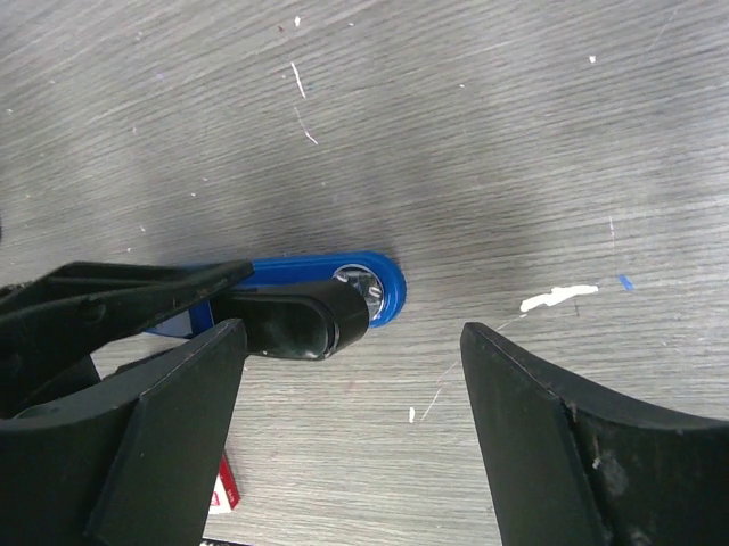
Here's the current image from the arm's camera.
In this image, the depth of the point at (169, 346) is roughly 27.6cm.
In this image, the depth of the point at (289, 502) is roughly 26.9cm.
In this image, the depth of the point at (496, 43) is roughly 17.4cm.
In this image, the depth of the point at (451, 61) is roughly 18.1cm.
In this image, the depth of the point at (239, 36) is roughly 21.2cm.
